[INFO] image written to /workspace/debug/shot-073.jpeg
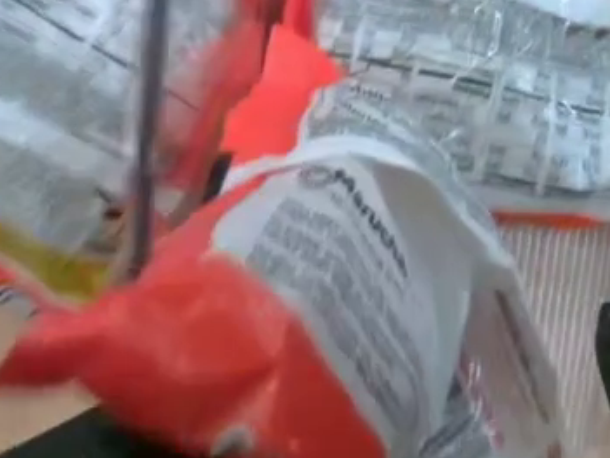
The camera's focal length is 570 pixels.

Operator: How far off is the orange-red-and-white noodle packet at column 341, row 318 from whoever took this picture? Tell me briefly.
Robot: Maybe 7.0 cm.
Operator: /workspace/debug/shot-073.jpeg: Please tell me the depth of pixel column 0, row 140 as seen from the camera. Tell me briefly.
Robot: Somewhere near 13.9 cm.
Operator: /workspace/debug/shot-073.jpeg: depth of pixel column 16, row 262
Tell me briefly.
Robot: Approximately 15.8 cm.
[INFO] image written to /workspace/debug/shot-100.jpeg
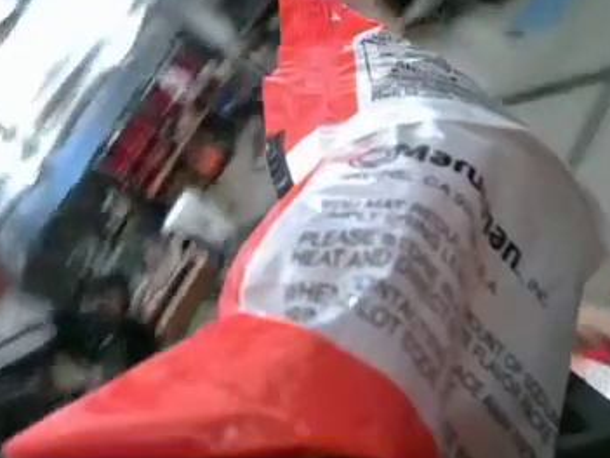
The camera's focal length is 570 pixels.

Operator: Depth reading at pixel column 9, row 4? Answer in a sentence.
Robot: I'd estimate 350.9 cm.
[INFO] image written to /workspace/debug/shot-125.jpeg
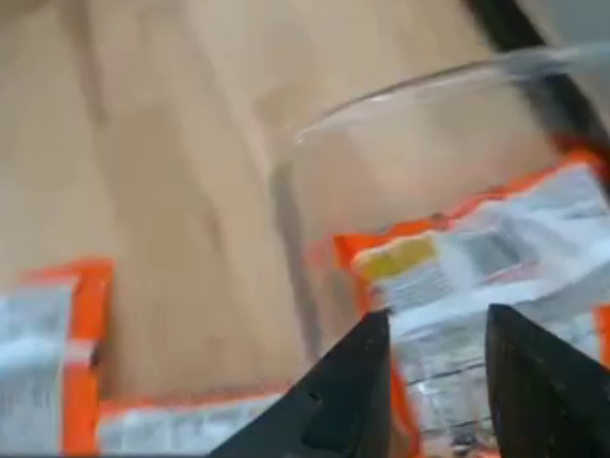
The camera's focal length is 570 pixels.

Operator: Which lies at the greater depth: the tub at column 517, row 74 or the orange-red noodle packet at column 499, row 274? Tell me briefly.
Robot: Probably the tub.
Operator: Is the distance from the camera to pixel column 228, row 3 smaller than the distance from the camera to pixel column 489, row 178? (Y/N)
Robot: N.
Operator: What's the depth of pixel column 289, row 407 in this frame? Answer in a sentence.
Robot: It's about 6.8 cm away.
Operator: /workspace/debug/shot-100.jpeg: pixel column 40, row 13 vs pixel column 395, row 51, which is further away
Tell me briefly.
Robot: Pixel column 40, row 13.
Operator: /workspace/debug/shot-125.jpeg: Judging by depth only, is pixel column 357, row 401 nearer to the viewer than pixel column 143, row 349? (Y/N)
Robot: Y.
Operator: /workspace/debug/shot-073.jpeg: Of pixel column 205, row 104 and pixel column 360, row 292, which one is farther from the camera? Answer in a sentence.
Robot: That would be pixel column 205, row 104.
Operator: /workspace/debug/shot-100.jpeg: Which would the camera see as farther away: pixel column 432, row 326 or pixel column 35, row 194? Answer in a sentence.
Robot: That would be pixel column 35, row 194.
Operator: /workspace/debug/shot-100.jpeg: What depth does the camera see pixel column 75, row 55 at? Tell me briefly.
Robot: Roughly 358.4 cm from the viewpoint.
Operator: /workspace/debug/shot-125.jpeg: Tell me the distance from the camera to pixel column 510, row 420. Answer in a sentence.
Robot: It's roughly 8.5 cm from the lens.
